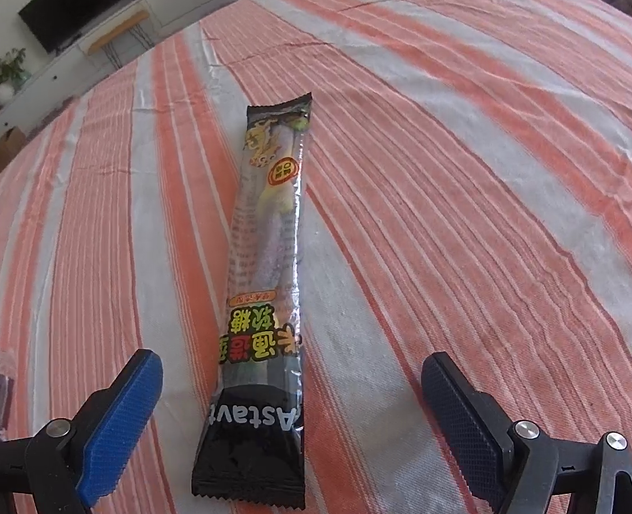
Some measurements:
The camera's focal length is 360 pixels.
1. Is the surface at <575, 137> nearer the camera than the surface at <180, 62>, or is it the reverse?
The surface at <575, 137>
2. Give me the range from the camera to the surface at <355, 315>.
Approx. 13.8 centimeters
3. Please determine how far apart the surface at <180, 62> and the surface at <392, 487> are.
Approx. 42.9 centimeters
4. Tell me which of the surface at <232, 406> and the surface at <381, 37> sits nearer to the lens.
The surface at <232, 406>
